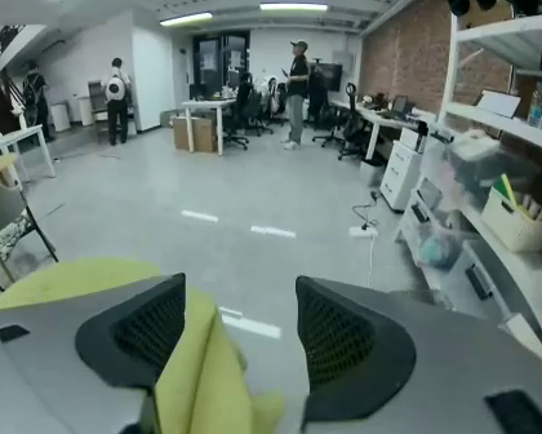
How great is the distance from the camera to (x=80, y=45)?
2079 millimetres

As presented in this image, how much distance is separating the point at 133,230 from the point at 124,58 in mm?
4010

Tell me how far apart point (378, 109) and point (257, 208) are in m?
2.857

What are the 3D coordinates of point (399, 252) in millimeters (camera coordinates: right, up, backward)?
(947, -282, -1356)

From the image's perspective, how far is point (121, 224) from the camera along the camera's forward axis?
1280mm

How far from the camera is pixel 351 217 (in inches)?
65.67

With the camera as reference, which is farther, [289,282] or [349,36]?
[349,36]

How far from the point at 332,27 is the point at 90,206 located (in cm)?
576.2

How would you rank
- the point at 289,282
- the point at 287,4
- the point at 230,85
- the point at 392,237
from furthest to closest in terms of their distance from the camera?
the point at 230,85 > the point at 287,4 > the point at 392,237 > the point at 289,282

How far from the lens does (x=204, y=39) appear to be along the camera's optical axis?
12.642 feet

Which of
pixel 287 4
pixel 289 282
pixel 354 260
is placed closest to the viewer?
pixel 289 282

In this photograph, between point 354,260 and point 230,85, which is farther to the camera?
point 230,85

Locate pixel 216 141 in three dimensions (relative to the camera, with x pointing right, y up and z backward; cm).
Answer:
(-81.2, 112.6, -268.3)

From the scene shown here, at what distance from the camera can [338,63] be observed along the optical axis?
4.011 m

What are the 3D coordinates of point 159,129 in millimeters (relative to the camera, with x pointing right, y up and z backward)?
(-2616, 2014, -3808)

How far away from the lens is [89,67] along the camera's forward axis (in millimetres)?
2442

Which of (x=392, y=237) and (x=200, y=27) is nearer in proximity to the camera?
(x=392, y=237)

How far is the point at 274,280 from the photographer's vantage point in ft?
3.649

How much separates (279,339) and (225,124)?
2.779 meters

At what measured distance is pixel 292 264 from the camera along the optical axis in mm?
1219

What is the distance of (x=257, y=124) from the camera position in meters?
3.909

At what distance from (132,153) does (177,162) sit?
1029 millimetres

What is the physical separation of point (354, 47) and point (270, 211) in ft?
16.805
